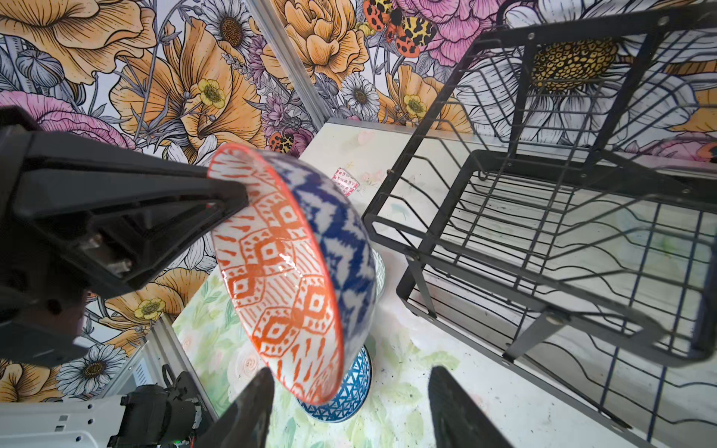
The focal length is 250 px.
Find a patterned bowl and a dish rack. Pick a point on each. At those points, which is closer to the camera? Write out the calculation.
Patterned bowl: at (292, 249), depth ≈ 16.7 cm
Dish rack: at (553, 238), depth ≈ 36.0 cm
Depths: 16.7 < 36.0
Answer: patterned bowl
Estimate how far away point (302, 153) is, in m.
0.859
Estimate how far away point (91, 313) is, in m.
0.572
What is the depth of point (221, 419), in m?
0.068
